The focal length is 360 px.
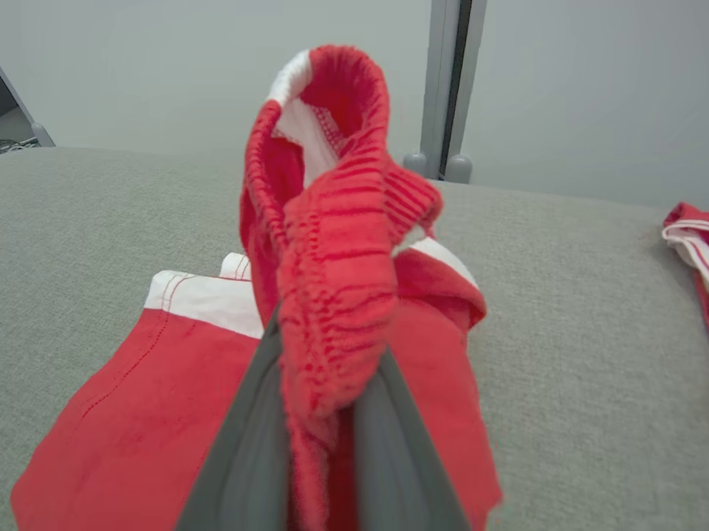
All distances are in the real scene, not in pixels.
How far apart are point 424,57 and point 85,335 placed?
52.8 cm

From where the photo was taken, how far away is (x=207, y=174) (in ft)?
1.216

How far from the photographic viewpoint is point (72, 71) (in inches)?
28.29

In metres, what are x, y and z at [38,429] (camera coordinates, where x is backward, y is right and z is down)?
(-0.170, -0.161, 0.084)

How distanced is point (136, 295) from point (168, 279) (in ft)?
0.146

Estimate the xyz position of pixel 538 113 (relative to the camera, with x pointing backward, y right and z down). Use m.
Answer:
(-0.525, 0.260, -0.216)

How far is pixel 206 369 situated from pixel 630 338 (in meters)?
0.225

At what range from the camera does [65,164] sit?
16.40 inches

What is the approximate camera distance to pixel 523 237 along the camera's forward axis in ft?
0.892

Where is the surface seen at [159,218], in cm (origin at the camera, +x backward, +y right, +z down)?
(-30.0, -16.7, -4.1)

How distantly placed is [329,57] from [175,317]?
162 millimetres

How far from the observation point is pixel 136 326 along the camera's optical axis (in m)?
0.202

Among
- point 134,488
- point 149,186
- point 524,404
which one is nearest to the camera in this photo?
point 134,488

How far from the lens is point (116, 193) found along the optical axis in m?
0.342

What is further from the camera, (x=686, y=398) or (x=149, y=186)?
(x=149, y=186)

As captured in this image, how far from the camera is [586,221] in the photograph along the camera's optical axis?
290mm

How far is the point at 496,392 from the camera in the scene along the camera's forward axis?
0.590 feet

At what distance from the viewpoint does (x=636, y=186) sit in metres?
0.551

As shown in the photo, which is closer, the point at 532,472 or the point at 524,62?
the point at 532,472

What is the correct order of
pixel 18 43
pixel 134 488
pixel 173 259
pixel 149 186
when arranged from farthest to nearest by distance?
pixel 18 43
pixel 149 186
pixel 173 259
pixel 134 488

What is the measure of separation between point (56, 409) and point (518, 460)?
227 mm

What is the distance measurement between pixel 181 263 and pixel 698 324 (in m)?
0.323

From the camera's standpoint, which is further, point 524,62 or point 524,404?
point 524,62
